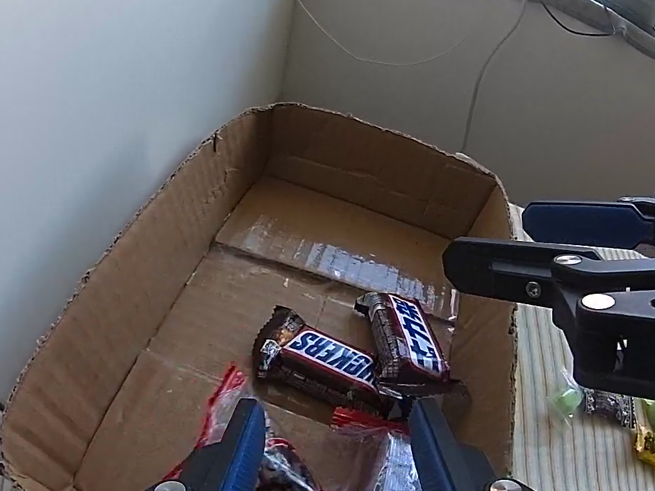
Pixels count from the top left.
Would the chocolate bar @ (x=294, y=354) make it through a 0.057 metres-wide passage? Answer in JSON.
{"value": true}
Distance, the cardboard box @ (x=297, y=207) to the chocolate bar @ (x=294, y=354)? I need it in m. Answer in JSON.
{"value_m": 0.123}
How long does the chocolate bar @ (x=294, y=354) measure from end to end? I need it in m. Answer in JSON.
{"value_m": 0.060}
